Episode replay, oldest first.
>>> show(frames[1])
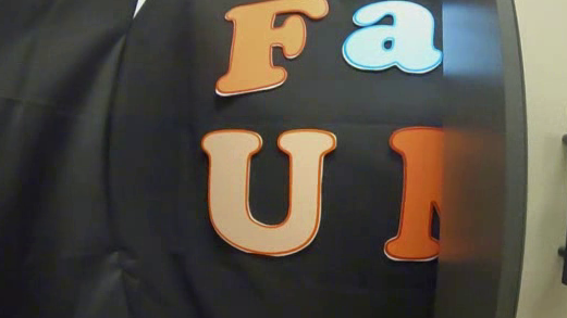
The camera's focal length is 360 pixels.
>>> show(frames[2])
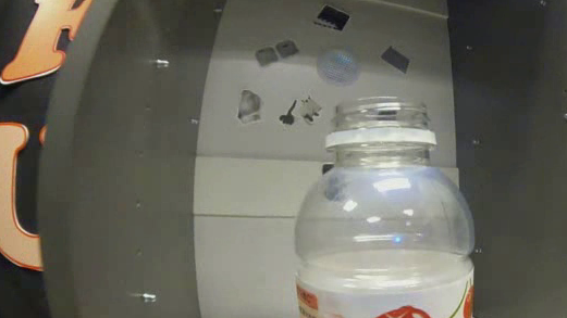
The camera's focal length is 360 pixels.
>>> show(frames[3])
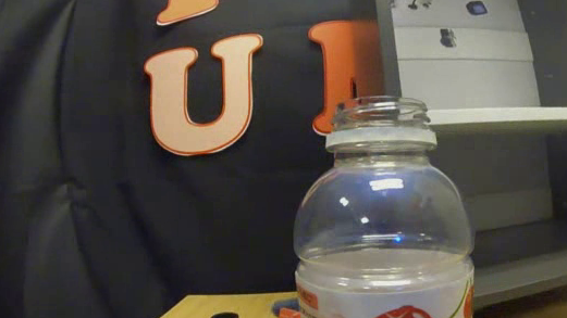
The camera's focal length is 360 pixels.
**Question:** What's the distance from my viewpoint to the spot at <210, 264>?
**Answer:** 30.9 in

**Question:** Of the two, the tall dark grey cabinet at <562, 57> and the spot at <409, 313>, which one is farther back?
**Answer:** The tall dark grey cabinet at <562, 57>

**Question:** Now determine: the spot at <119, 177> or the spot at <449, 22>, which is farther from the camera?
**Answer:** The spot at <119, 177>

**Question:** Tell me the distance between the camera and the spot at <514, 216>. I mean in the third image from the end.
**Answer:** 8.2 in

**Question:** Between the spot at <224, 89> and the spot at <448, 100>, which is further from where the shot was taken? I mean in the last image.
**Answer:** The spot at <224, 89>

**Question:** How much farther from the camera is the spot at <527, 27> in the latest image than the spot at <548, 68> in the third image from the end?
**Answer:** 12.5 in

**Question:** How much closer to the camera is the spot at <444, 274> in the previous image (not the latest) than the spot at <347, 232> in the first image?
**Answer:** 22.8 in

